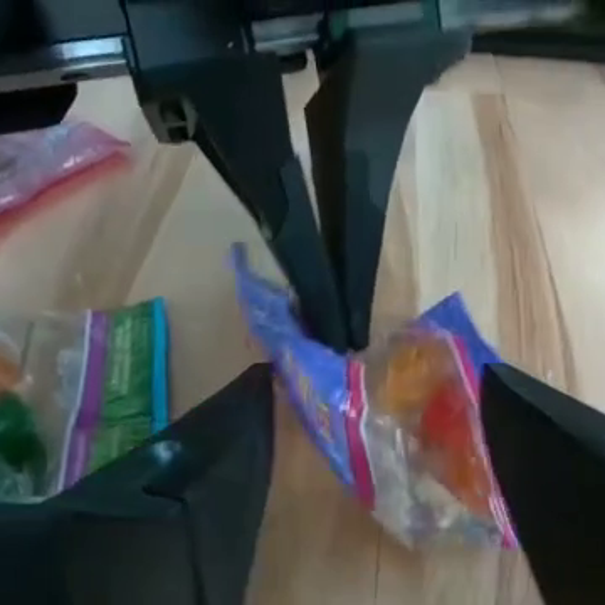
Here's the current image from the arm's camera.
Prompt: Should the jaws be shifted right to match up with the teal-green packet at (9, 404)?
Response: no

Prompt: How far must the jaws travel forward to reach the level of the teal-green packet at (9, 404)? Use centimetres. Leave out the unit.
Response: 1.3

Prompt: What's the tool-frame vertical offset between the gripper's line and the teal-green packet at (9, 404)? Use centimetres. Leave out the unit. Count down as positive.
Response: 1.1

